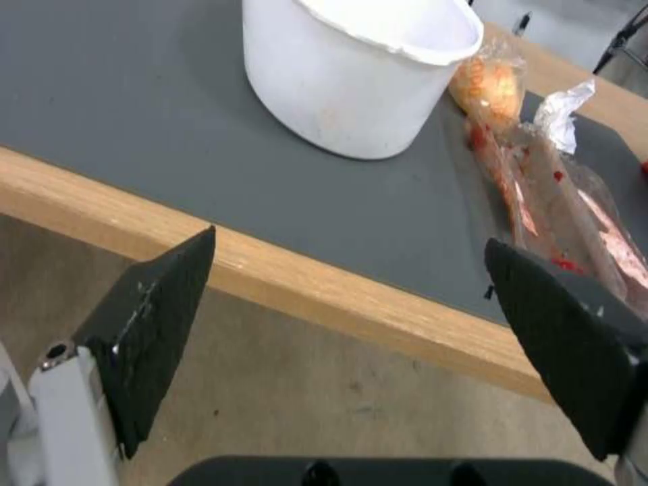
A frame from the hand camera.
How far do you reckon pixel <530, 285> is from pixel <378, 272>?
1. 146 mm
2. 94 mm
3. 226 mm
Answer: 1
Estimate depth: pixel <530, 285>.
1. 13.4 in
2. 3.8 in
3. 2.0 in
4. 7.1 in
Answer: 2
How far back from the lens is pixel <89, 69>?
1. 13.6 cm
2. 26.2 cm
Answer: 2
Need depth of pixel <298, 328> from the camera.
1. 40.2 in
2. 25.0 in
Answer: 1
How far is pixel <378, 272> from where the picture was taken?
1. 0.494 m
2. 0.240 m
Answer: 2
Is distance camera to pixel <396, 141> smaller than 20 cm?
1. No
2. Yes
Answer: 1
